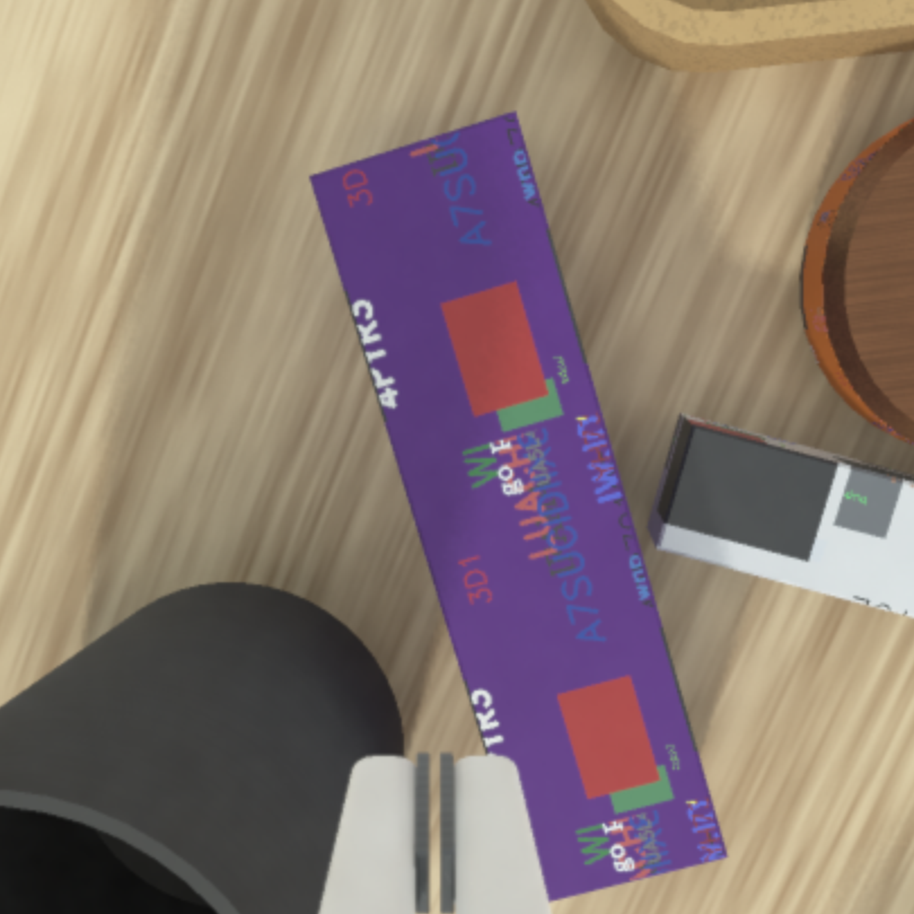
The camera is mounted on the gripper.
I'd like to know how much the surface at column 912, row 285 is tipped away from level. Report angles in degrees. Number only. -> 0
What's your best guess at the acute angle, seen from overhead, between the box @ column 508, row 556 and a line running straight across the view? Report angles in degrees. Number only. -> 73
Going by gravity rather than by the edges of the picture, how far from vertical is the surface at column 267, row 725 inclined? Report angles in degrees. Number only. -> 1
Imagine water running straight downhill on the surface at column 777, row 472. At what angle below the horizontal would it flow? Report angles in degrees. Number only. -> 0
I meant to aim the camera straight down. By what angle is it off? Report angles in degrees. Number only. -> 8
